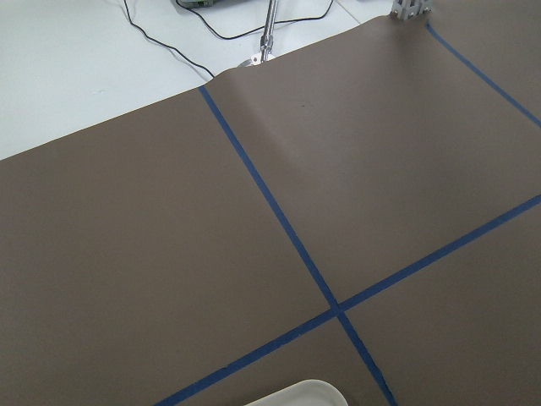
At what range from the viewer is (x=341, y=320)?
0.43 m

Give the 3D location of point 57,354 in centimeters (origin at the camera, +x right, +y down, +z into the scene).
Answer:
(-22.8, 15.9, 41.8)

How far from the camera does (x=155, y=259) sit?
47.1 centimetres

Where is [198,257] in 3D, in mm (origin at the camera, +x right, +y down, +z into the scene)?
(-87, 63, 471)

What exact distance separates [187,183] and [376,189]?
0.25 m

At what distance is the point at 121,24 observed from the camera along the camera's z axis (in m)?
0.87

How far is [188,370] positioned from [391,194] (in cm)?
31.9

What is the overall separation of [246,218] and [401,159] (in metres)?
0.23

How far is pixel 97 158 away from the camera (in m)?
0.55

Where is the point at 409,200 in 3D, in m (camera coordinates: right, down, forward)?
(0.177, -0.007, 0.503)

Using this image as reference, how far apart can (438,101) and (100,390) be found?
0.58 meters

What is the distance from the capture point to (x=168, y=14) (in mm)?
887

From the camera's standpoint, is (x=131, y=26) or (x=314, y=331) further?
(x=131, y=26)

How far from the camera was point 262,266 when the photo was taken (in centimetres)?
46.2

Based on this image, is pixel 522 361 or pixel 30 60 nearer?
pixel 522 361

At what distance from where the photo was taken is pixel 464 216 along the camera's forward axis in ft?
1.60

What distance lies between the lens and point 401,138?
0.56 meters

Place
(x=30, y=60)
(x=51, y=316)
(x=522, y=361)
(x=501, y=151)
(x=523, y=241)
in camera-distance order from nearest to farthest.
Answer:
(x=522, y=361) < (x=51, y=316) < (x=523, y=241) < (x=501, y=151) < (x=30, y=60)

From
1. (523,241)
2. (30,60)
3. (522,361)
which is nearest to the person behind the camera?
(522,361)

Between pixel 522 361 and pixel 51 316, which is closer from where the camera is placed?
pixel 522 361

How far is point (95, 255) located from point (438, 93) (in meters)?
0.53

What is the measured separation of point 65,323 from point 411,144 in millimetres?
488

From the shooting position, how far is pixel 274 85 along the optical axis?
61.3 centimetres
